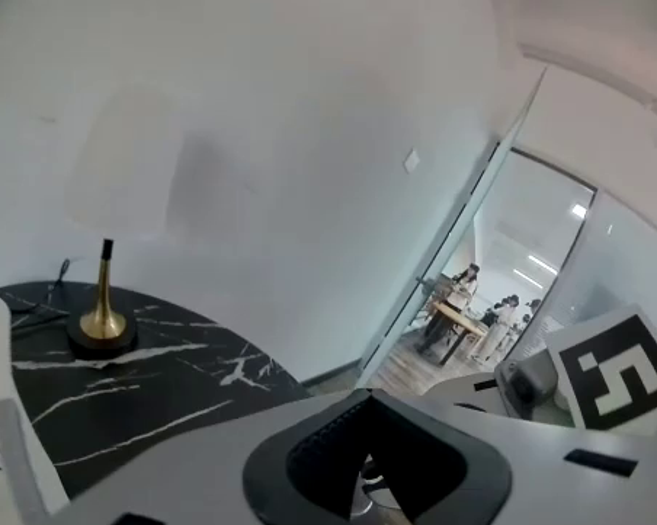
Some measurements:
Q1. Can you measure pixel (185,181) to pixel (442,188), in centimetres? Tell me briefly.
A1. Looks like 129.6 cm.

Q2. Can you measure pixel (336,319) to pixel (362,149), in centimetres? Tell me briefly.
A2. Looks like 79.7 cm.

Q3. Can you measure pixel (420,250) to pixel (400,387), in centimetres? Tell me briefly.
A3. Looks like 127.5 cm.

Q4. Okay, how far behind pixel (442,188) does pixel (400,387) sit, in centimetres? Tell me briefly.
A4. Close to 52.7 cm.

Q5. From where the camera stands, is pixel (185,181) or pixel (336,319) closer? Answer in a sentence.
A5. Pixel (185,181) is in front.

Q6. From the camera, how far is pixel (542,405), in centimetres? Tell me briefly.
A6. Approximately 7.3 cm.

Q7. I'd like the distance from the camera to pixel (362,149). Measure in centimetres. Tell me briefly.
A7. Approximately 70.4 cm.

